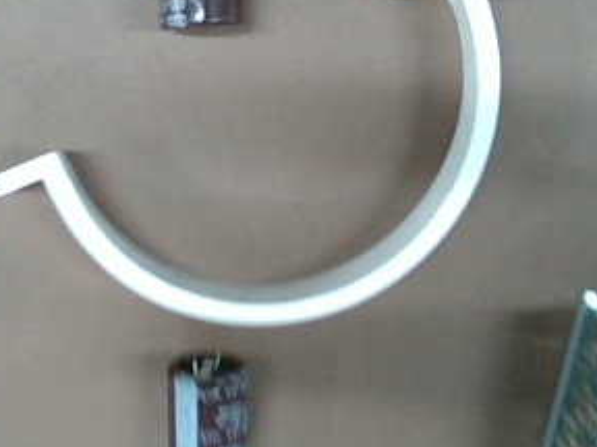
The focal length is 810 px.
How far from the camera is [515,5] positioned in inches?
11.49

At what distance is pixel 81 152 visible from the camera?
0.966 ft

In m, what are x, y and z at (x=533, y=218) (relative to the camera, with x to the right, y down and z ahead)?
(0.086, -0.002, 0.310)

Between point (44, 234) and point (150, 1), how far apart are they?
9.7 cm

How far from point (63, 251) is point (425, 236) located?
0.135 m

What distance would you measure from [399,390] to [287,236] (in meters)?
0.076

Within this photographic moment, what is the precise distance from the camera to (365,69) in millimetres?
294

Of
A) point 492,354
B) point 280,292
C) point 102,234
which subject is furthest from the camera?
point 492,354

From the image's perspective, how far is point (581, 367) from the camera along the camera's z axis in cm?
31.1

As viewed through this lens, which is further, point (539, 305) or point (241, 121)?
point (539, 305)

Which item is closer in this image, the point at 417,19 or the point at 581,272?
the point at 417,19

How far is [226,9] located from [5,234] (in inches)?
4.79

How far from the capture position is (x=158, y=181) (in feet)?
0.980

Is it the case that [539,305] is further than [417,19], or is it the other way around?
[539,305]

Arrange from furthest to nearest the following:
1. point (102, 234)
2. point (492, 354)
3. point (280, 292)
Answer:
point (492, 354) > point (280, 292) > point (102, 234)

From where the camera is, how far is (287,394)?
32.0 cm

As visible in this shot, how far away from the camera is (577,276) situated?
31.6cm

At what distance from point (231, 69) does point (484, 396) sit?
160 millimetres

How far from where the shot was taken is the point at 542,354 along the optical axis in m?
0.322

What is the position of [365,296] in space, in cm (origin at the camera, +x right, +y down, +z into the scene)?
(2.3, 2.6, 28.7)

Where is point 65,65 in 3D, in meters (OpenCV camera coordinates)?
(-0.086, -0.058, 0.287)

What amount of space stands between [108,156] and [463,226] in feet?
0.444

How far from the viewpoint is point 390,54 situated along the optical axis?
293mm
